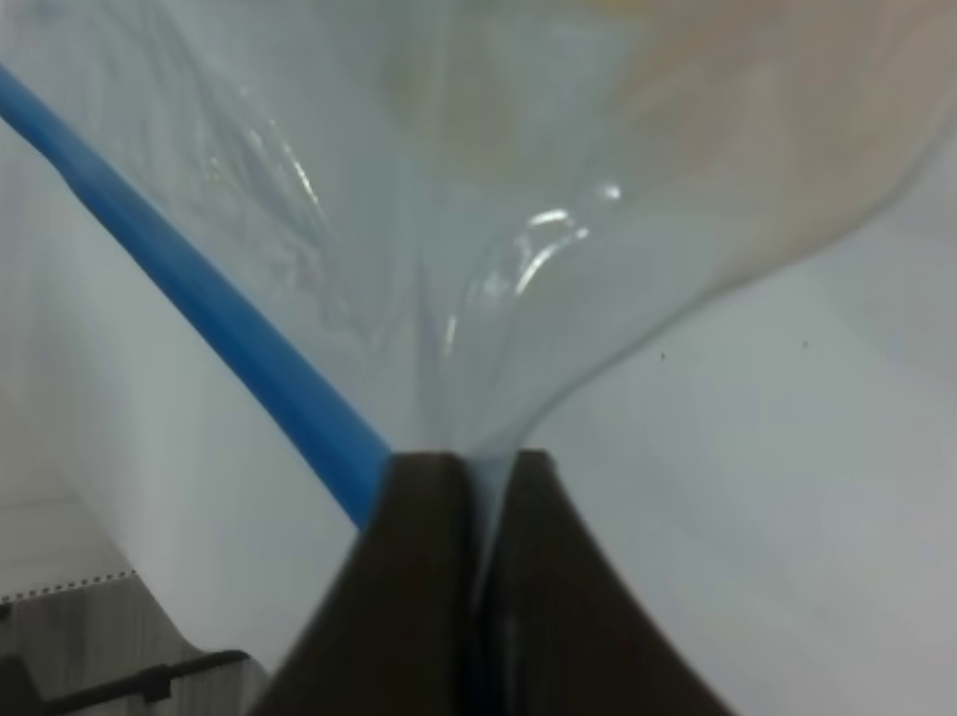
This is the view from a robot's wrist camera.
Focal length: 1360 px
The z-distance from the camera to the blue strip at pixel (173, 294) is 457 millimeters.
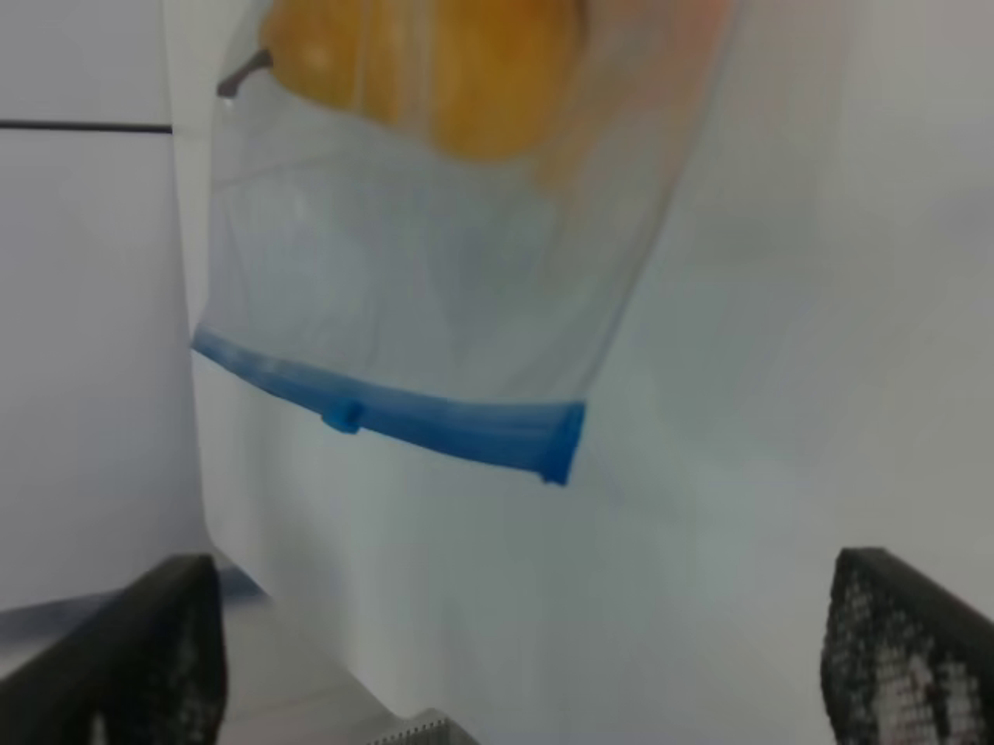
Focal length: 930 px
The z-distance from the camera to the little nub at pixel (345, 416) is 190 millimeters.
